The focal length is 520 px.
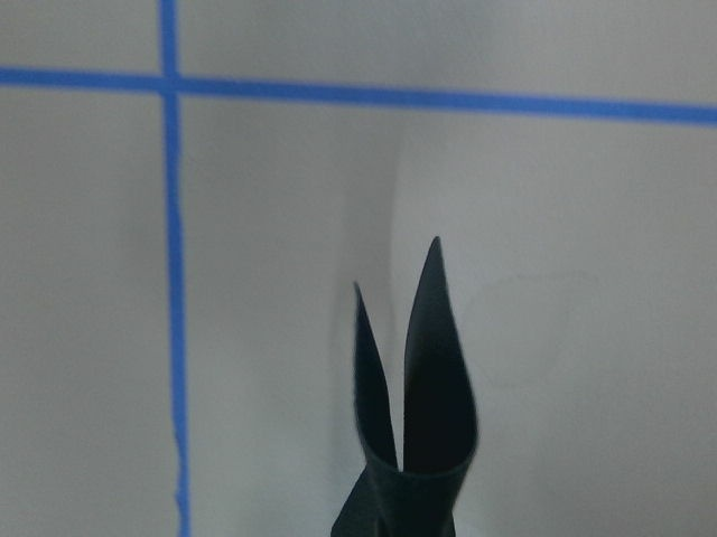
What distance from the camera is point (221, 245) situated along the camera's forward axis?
1.010 ft

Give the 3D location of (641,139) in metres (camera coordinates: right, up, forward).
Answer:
(0.156, 0.071, 0.285)

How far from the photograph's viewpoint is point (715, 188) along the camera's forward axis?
28.9 centimetres

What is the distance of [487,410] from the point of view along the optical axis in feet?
1.064

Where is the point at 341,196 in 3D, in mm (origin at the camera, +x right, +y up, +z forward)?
(-10, 41, 299)

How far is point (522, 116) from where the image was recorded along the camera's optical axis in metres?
0.285

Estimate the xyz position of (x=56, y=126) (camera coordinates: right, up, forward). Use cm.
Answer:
(-17.5, 8.1, 29.8)

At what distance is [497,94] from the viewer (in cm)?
28.3

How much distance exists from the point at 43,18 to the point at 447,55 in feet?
0.738

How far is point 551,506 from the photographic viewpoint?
33.7cm

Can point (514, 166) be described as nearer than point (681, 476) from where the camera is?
Yes

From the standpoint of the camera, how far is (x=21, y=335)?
0.328 metres

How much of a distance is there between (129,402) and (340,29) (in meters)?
0.262

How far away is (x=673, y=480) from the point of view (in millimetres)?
330

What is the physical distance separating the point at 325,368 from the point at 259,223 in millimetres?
99

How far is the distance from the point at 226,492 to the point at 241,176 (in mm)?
210

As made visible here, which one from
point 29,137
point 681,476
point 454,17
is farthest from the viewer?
point 681,476

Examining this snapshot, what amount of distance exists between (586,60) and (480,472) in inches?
10.02

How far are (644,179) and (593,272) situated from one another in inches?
2.31

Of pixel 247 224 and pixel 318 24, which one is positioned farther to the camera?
pixel 247 224

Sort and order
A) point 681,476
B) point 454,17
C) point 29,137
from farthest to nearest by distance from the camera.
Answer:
point 681,476, point 29,137, point 454,17

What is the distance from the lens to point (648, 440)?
324mm

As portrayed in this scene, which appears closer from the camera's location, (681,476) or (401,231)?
(401,231)
